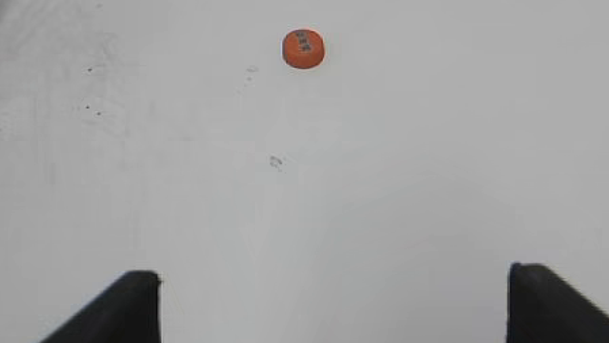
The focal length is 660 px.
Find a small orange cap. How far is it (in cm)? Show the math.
Position in the image: (304, 44)
Edge pixels: (282, 48), (323, 48)
Size in pixels = 323 − 282 = 41 px
Actual size ≈ 2.8 cm
Distance = focal length × actual size / size in pixels = 660 × 2.8 / 41 = 45.1 cm
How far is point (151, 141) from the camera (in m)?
0.422
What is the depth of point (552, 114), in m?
0.448
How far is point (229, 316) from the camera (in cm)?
35.4
